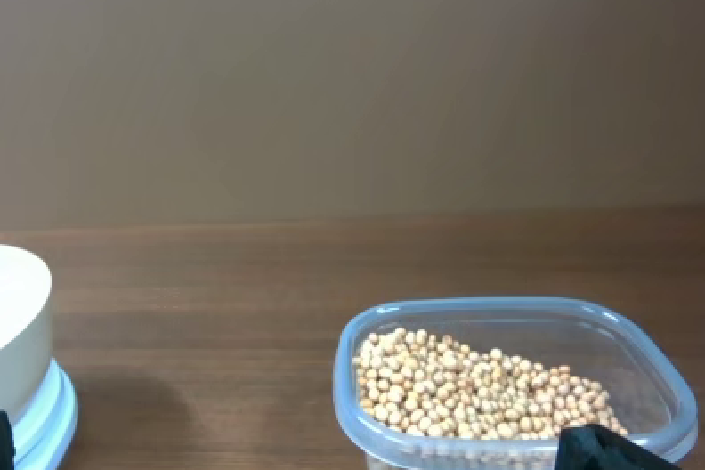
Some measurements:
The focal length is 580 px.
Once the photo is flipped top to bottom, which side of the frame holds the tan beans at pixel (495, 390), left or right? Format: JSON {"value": "right"}
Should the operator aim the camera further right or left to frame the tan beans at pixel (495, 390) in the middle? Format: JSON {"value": "right"}
